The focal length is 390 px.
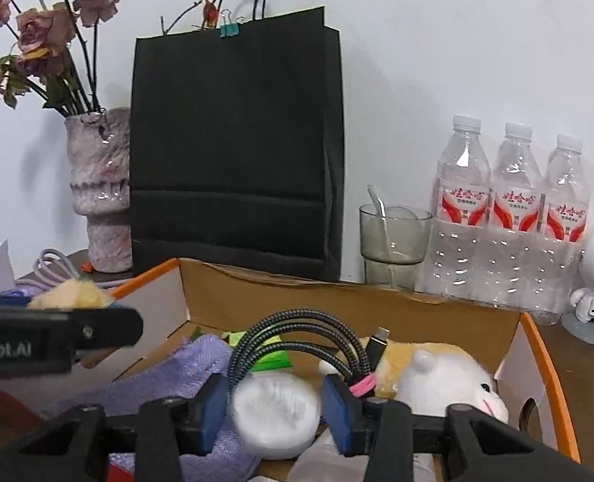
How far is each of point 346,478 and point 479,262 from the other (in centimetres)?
34.4

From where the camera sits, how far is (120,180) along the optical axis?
0.488 meters

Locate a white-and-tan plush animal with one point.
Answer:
(440, 374)

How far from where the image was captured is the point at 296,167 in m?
0.386

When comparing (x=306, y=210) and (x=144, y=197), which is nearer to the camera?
(x=306, y=210)

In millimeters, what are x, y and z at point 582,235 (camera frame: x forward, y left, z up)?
(358, -332, 19)

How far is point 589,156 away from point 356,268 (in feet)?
1.131

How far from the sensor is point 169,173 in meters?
0.436

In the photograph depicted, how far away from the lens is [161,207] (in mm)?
447

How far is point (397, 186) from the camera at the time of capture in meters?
0.473

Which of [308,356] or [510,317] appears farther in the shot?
[308,356]

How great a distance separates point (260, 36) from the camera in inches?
14.70

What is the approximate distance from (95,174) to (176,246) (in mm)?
165

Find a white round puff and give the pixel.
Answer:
(274, 416)

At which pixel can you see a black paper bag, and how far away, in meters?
(235, 147), 0.405 meters

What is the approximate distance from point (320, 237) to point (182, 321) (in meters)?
0.167

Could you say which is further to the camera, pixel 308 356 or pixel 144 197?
pixel 144 197

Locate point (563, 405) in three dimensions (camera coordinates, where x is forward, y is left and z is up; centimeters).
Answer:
(16.0, -14.9, -8.4)

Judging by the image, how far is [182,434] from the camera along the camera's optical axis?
3.23 inches

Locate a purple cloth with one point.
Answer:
(191, 379)

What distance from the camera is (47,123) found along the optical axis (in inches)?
25.53
